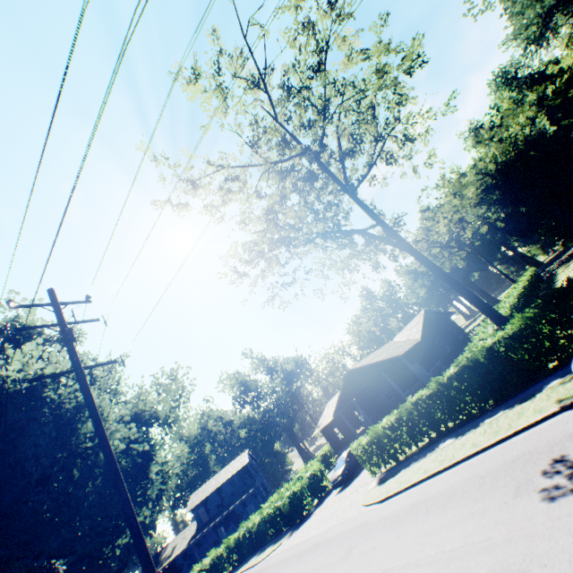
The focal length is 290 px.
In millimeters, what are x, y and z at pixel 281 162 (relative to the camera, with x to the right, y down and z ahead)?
(-290, -7297, 16859)

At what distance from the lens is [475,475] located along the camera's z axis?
910cm

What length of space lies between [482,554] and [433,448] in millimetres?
8666

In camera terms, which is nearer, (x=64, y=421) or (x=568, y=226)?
(x=64, y=421)

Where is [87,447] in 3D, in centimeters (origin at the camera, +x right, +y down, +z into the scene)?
(-1121, 905, 1612)

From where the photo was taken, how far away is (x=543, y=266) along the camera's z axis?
227ft

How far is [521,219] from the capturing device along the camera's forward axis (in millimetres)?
48750

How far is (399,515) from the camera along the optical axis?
1077 cm

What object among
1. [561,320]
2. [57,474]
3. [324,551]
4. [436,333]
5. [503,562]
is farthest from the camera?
[436,333]

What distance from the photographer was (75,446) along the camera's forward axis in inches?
644

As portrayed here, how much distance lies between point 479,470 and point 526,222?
52.7 m

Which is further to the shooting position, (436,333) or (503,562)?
(436,333)

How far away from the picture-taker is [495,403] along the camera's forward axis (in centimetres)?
1295

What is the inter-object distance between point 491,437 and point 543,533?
18.2 feet

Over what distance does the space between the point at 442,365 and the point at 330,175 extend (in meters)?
20.6

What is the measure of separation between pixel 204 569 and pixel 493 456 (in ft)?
111

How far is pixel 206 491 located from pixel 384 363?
3895cm

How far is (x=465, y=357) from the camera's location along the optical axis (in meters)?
13.5

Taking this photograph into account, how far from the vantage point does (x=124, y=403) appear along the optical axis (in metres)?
24.0

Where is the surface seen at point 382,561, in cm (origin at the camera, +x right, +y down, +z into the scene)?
(297, 848, 883)

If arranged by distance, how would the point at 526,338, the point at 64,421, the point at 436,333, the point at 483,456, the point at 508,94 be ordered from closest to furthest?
the point at 483,456
the point at 526,338
the point at 64,421
the point at 436,333
the point at 508,94

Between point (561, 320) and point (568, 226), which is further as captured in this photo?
point (568, 226)

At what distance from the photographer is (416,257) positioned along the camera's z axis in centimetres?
1717
